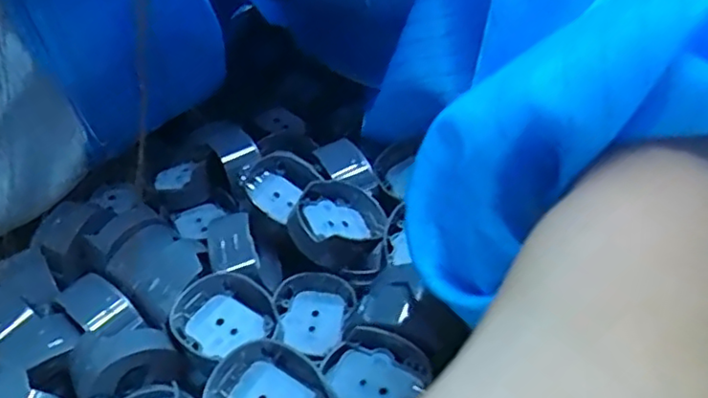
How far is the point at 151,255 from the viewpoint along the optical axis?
0.18 metres

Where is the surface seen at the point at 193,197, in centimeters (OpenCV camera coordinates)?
(-5.5, 0.0, 21.4)

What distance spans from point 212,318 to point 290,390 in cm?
3.9

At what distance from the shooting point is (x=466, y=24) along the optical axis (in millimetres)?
183

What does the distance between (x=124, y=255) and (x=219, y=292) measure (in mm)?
32

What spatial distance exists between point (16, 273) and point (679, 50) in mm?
166

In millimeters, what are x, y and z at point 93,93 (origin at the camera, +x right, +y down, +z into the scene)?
(-78, -32, 186)

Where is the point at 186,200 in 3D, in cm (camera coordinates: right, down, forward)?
(-5.8, 0.1, 21.4)

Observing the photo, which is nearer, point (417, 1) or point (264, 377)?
point (264, 377)

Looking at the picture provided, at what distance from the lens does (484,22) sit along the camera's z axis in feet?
0.57

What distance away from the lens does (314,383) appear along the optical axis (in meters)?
0.14

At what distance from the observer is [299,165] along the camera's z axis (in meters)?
0.21

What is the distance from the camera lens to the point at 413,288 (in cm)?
16.5

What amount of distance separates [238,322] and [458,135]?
0.276 ft

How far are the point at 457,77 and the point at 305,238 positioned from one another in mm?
65

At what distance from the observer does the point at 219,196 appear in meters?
0.22

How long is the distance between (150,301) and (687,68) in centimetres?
13.6

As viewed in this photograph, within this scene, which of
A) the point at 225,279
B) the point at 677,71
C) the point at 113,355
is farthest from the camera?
the point at 225,279

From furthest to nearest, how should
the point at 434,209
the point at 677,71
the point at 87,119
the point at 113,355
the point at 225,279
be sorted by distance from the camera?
the point at 87,119 > the point at 225,279 > the point at 113,355 > the point at 434,209 > the point at 677,71

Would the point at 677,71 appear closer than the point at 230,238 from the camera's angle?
Yes

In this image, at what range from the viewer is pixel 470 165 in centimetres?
11.1

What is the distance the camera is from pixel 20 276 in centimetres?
17.1

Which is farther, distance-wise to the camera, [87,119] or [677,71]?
[87,119]
